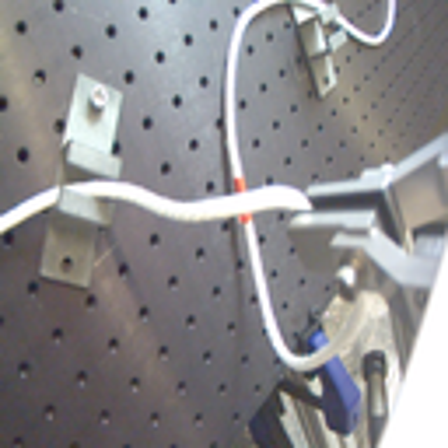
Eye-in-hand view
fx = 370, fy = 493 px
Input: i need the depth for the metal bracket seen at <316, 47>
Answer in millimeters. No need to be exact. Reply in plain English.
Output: That's 312 millimetres.
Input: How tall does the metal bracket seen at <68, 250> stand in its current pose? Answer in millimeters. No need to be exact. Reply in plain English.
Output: It's 28 millimetres tall.
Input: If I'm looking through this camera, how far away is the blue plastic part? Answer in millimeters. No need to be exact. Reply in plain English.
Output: Roughly 288 millimetres from the viewpoint.
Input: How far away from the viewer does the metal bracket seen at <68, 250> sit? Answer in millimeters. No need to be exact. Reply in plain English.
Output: 191 millimetres.
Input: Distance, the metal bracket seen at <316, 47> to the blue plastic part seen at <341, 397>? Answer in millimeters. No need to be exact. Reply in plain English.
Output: Roughly 232 millimetres in a straight line.
